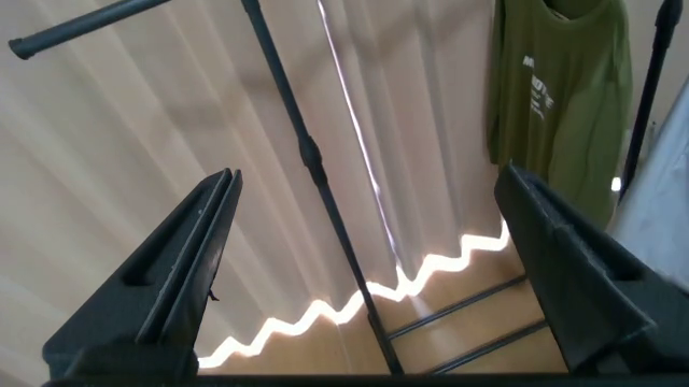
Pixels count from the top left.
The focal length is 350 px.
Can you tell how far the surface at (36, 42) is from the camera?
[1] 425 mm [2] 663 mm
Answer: 1
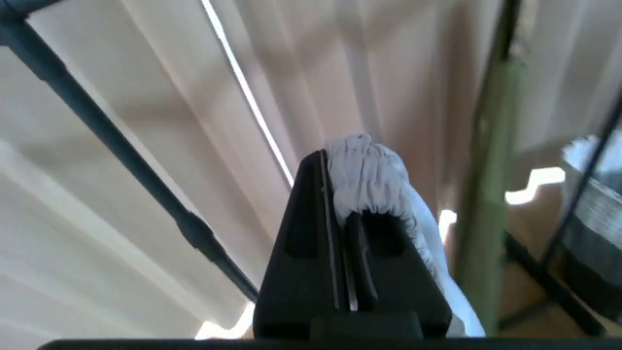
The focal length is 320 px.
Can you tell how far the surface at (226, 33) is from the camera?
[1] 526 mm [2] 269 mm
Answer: 1
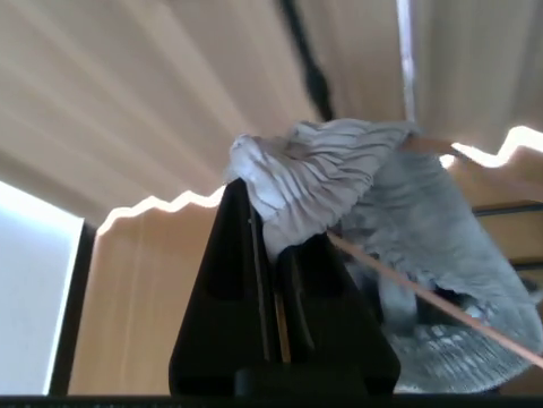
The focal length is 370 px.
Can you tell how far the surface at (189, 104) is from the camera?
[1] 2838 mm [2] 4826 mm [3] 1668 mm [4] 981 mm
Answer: 4
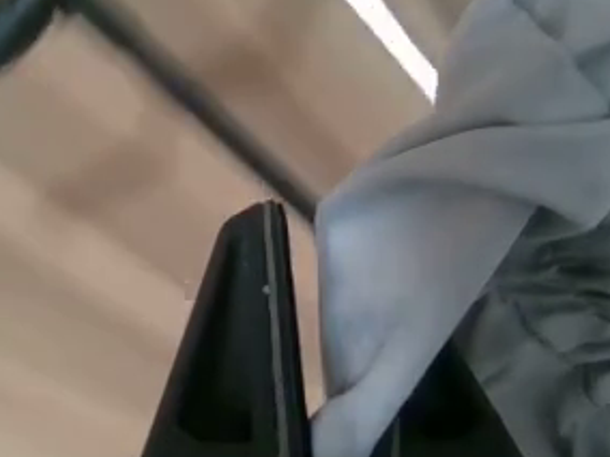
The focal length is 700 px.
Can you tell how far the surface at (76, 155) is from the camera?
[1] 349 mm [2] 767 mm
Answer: 2
